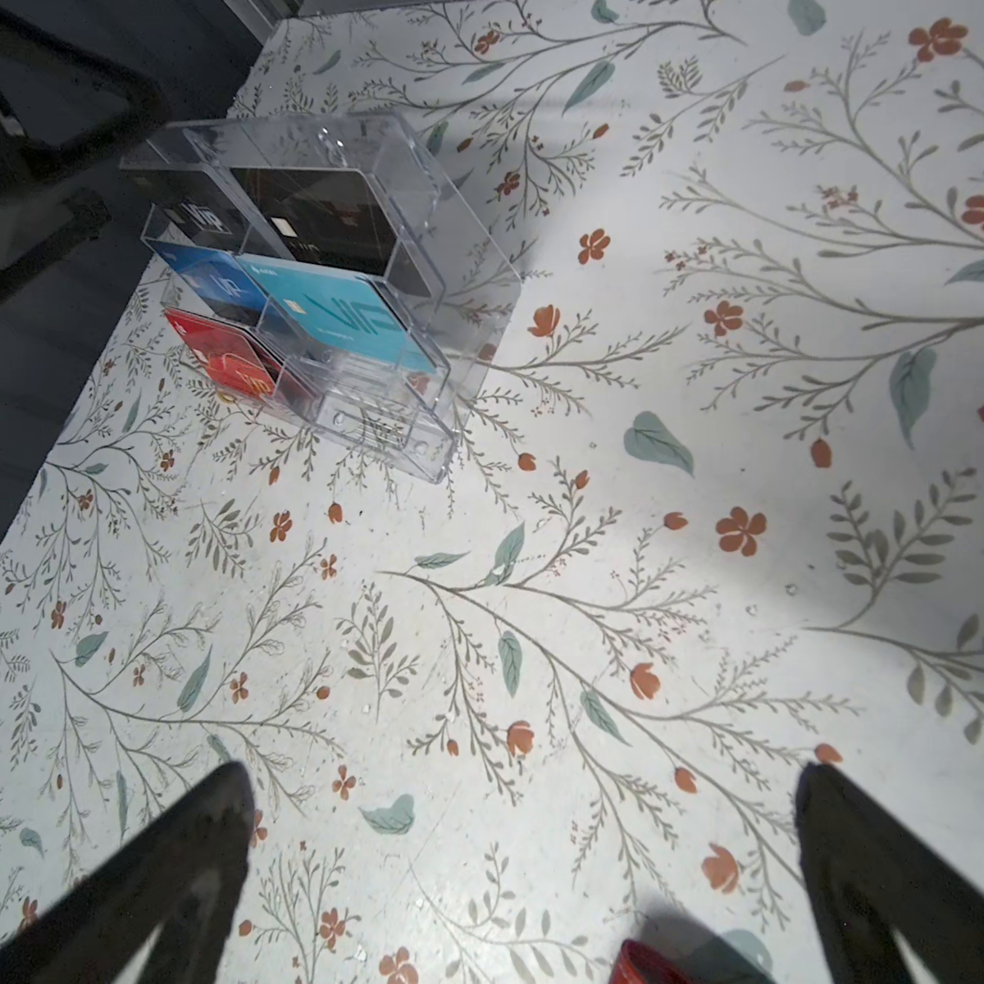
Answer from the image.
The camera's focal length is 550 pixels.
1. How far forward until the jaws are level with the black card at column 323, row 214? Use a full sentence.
Moving straight along its axis, the tool tip reaches the level of the black card at column 323, row 214 after 7.2 in.
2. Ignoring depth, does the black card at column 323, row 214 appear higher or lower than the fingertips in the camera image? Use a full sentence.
The black card at column 323, row 214 is higher in the camera image.
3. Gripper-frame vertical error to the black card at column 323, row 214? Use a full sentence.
For the arm to point straight at the black card at column 323, row 214, its up/down shift in gripper coordinates is 3.0 in up.
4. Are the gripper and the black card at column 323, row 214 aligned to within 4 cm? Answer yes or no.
no
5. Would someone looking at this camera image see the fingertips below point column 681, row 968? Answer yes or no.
No.
